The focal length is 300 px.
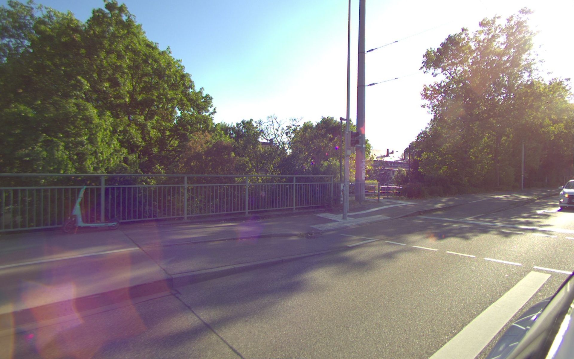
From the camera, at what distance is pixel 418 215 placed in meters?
11.9

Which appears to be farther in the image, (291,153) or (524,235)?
(291,153)

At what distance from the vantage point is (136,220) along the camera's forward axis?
8231 millimetres

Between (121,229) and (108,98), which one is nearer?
(121,229)

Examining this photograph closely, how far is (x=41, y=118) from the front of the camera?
415 inches

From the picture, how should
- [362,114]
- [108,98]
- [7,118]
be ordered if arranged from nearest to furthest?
[7,118], [108,98], [362,114]

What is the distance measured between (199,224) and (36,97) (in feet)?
40.3

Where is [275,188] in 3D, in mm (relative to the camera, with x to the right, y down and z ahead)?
(-318, 518, 12494)

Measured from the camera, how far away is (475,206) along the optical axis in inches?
568

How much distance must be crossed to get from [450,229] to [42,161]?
10969 millimetres

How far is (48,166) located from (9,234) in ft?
5.47

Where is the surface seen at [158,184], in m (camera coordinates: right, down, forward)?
(-4.11, 0.27, 9.78)

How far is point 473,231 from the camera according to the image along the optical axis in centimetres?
833

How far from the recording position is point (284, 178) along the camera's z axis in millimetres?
13313

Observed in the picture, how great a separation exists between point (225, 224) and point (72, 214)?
3.62 metres

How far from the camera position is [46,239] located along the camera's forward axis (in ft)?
20.0

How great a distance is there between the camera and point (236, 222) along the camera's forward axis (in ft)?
29.4

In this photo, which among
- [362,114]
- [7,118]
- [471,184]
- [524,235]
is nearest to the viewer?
[524,235]

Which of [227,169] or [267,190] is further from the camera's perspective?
[267,190]

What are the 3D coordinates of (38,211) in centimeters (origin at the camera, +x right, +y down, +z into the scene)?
(-576, 79, 699)

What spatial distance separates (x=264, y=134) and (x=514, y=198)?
16.2 meters

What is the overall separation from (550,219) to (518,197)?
986 cm

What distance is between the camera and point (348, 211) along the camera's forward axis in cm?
1211
